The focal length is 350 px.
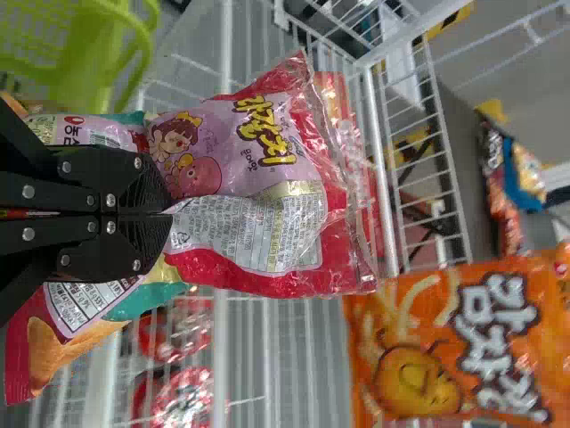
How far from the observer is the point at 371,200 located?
0.48 m

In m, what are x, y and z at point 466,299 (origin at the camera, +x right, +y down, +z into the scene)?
(0.157, 0.078, 0.309)

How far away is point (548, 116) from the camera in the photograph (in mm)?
1536

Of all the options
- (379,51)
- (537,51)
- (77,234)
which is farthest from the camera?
(537,51)

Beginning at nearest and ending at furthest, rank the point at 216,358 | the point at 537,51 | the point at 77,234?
1. the point at 77,234
2. the point at 216,358
3. the point at 537,51

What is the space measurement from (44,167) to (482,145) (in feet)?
4.95

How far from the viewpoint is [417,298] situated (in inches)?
12.84

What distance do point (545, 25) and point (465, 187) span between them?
34.69 inches

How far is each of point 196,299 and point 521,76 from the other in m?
1.63

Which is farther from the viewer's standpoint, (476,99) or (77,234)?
(476,99)

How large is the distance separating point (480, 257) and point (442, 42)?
4.286 ft

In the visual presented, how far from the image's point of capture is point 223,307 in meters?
0.28

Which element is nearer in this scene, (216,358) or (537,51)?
(216,358)

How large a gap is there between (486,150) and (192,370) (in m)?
1.27

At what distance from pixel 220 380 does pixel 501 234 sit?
1207mm

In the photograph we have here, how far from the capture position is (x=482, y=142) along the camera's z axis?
1.36 metres

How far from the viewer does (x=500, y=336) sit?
0.29 m

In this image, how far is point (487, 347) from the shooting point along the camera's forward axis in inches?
11.49

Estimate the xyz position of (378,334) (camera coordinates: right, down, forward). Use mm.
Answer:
(85, 117, 334)

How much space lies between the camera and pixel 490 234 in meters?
1.17

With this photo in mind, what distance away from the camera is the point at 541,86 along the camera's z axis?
1.44 metres

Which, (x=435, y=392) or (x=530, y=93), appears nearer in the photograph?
(x=435, y=392)

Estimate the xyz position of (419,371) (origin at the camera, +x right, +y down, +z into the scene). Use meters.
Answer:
(0.116, 0.142, 0.309)
